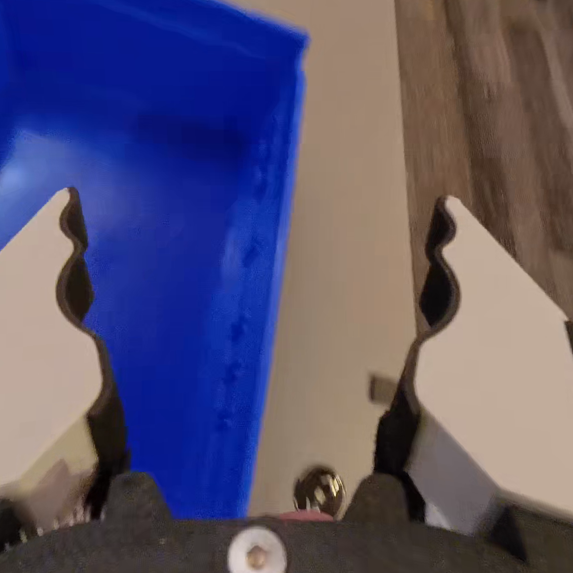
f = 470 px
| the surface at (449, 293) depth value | 10 centimetres |
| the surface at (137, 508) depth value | 6 centimetres |
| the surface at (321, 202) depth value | 38 centimetres |
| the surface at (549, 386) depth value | 8 centimetres |
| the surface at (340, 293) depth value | 36 centimetres |
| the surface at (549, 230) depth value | 149 centimetres |
